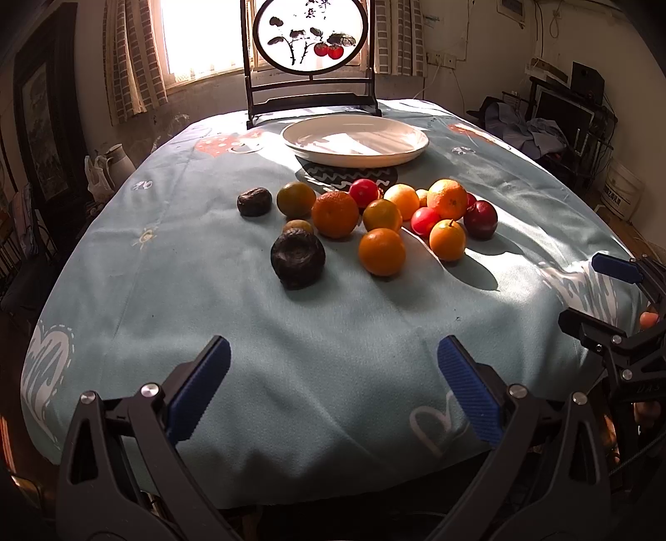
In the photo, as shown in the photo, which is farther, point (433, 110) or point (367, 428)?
point (433, 110)

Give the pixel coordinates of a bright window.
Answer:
(200, 37)

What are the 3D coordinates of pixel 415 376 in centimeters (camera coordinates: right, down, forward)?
(4.8, 6.5, 13.2)

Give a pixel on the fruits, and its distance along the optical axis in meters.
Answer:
[374,220], 0.226 meters

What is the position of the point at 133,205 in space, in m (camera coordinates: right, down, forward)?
(-0.325, -0.095, 0.315)

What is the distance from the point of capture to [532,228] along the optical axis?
25.3 cm

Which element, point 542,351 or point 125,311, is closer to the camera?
point 542,351

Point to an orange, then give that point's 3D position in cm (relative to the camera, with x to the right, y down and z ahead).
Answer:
(381, 251), at (3.7, -1.0, 19.6)

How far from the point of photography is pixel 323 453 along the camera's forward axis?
4.22 inches

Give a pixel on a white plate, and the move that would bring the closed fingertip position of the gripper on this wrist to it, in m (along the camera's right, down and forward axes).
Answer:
[354, 141], offset (0.040, -0.265, 0.308)

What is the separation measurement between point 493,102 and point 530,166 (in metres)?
0.932

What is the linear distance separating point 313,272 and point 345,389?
0.097 metres

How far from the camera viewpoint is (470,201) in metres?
0.252

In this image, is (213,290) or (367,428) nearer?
(367,428)

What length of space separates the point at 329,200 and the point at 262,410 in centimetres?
18.2

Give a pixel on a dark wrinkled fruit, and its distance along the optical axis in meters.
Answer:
(298, 258), 0.199 meters

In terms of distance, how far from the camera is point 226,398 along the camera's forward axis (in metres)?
0.129

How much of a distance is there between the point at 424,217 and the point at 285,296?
0.149 m

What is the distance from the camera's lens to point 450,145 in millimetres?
432

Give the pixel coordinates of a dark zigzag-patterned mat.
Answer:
(345, 179)

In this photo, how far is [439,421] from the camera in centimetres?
11.6

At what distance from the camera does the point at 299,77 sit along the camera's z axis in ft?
3.340

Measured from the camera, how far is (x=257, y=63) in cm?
91.4
